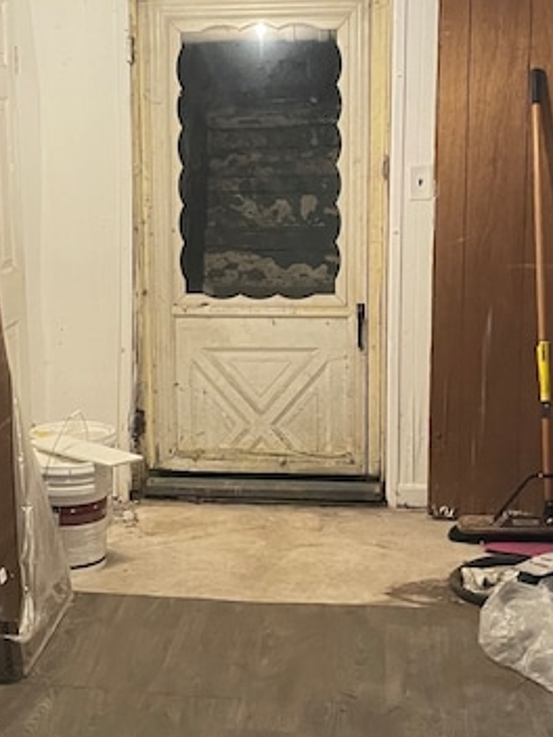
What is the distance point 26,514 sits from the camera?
376cm

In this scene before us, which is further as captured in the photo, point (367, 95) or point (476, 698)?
point (367, 95)

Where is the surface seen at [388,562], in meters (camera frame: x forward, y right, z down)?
(4.47, 0.40, 0.70)

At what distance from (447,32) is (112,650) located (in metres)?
2.57

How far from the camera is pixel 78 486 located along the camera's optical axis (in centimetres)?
430

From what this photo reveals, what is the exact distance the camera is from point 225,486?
17.1 ft

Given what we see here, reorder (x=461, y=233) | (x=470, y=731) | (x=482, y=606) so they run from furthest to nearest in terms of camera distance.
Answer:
(x=461, y=233), (x=482, y=606), (x=470, y=731)

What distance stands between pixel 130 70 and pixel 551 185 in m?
1.72

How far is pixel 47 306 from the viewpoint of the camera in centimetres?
516

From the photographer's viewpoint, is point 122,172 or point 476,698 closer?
point 476,698

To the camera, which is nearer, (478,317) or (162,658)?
(162,658)

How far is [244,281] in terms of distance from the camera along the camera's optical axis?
17.0ft

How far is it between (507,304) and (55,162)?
1.91m

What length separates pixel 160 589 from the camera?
4.17 meters

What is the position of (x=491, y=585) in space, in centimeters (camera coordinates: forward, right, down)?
(407, 70, 71)

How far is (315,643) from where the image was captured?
147 inches

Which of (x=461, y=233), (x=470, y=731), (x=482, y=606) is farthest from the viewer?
(x=461, y=233)

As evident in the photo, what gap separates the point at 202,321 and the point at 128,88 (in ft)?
3.30

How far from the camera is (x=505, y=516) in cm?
480

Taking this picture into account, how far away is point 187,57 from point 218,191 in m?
0.56

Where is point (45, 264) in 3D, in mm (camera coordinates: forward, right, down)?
(5120, -974, -436)

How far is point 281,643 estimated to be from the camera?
12.2 feet

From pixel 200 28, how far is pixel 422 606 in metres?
2.46
